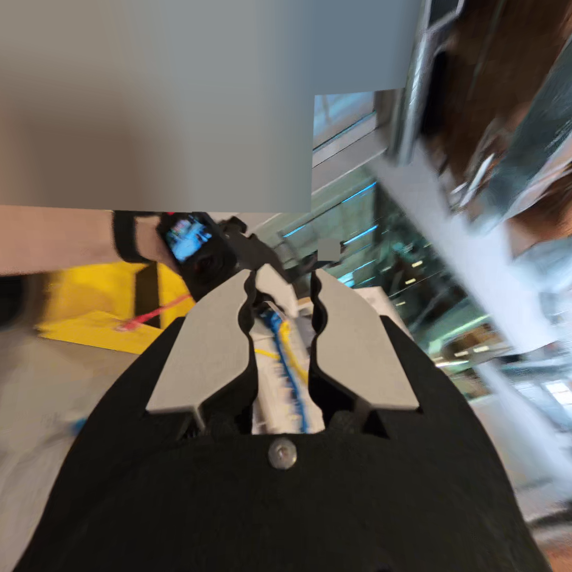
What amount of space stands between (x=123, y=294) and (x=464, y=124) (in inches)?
156.60

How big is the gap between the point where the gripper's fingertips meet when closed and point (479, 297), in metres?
3.09

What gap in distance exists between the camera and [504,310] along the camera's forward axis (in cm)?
238.0

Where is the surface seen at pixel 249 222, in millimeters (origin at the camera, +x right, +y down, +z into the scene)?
(-562, -967, 3666)

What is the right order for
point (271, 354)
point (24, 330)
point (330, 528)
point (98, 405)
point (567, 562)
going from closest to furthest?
point (330, 528), point (98, 405), point (24, 330), point (271, 354), point (567, 562)

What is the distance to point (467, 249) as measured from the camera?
2.67m

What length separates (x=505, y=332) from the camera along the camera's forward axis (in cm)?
234.6

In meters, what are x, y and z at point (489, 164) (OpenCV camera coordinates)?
(1.847, -1.097, 2.174)

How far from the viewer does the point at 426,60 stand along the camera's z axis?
2.17 m

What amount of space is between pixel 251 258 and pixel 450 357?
18.816 feet

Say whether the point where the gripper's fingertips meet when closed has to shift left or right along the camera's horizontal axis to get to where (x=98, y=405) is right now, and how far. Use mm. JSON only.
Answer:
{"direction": "left", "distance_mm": 48}

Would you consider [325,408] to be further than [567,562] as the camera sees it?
No

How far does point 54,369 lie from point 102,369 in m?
0.06

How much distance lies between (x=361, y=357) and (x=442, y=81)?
13.560 ft

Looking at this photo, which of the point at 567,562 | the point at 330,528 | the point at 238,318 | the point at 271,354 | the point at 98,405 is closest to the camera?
the point at 330,528

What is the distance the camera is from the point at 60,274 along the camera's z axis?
350mm

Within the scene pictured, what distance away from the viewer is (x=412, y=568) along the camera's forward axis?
0.121 feet

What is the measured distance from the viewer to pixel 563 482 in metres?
2.76

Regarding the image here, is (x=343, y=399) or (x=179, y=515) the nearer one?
(x=179, y=515)

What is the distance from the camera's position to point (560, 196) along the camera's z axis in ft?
7.58

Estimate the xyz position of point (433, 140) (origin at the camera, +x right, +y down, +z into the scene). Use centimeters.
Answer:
(197.9, -194.7, 321.7)

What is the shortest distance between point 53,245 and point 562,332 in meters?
3.18

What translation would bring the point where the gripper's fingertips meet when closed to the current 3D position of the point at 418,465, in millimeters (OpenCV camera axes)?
(28, 43, -97)

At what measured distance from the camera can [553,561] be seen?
5.855 ft

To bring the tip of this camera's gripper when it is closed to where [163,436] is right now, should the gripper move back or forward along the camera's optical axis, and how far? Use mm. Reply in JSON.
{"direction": "back", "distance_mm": 88}

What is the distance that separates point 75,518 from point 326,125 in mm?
3906

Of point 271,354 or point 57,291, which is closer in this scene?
point 57,291
